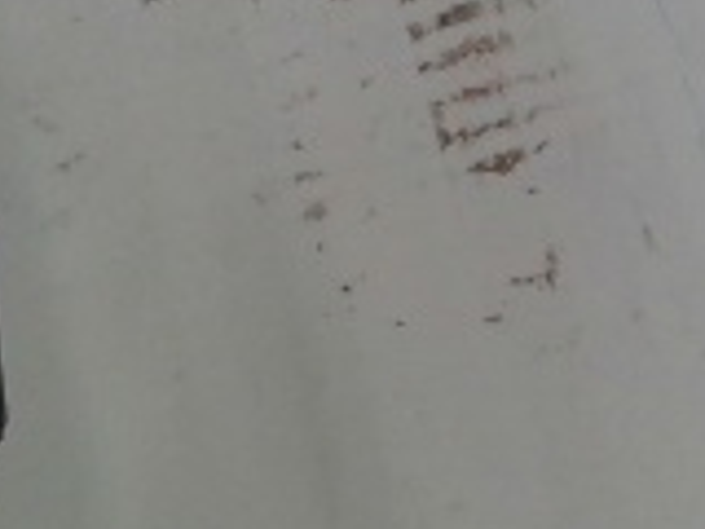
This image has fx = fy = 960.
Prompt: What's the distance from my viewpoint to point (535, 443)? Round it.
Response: Estimated at 27 cm.

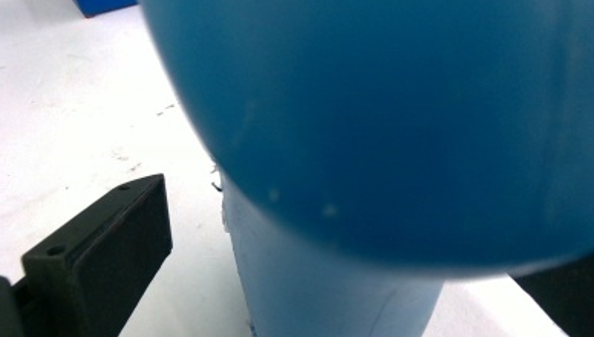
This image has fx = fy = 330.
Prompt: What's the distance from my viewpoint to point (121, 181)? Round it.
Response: Estimated at 20 cm.

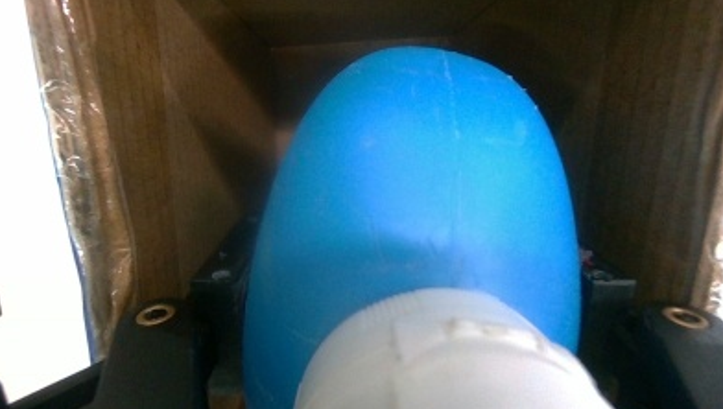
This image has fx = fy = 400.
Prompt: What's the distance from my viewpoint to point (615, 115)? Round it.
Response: Estimated at 9 cm.

